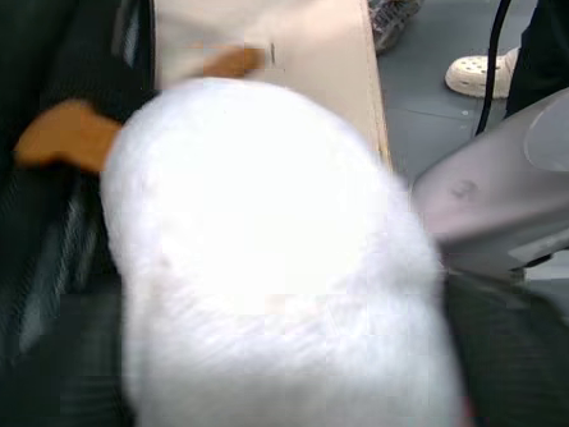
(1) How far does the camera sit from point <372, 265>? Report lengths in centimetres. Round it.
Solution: About 8 centimetres from the camera.
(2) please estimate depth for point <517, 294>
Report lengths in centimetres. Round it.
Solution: Looks like 8 centimetres.
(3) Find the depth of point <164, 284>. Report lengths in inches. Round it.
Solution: The camera is 3 inches from point <164, 284>.
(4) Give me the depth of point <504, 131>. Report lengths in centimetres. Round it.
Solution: 34 centimetres, roughly.
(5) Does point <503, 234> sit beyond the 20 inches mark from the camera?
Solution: No
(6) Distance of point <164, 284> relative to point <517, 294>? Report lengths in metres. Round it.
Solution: It's about 0.05 metres.
